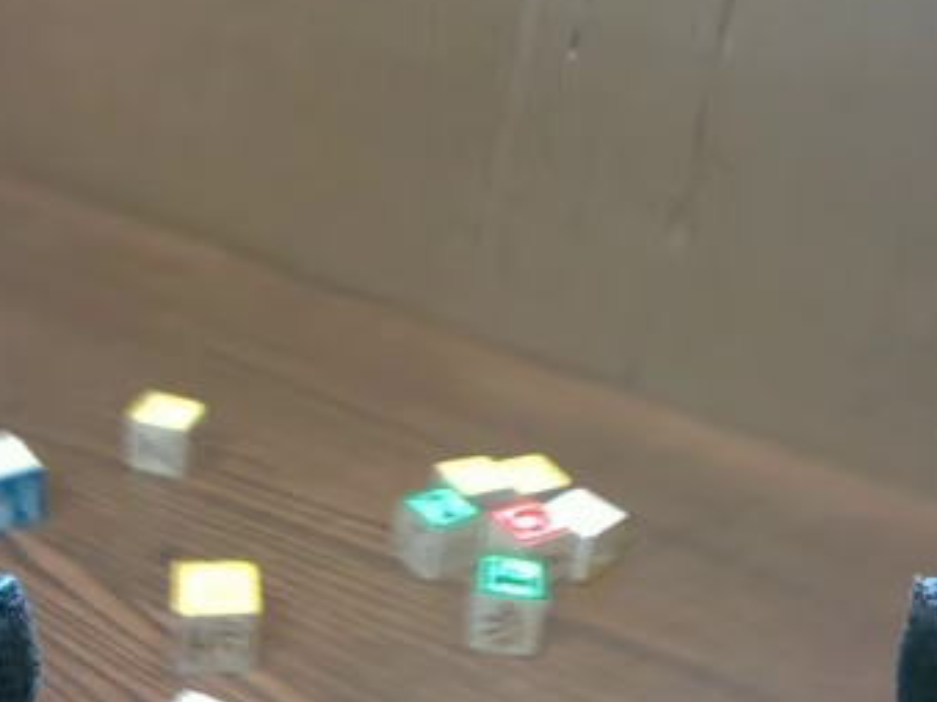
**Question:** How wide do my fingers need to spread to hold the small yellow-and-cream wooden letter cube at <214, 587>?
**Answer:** Something like 1.3 inches.

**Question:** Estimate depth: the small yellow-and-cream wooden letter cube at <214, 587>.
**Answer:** Its depth is about 14.0 inches.

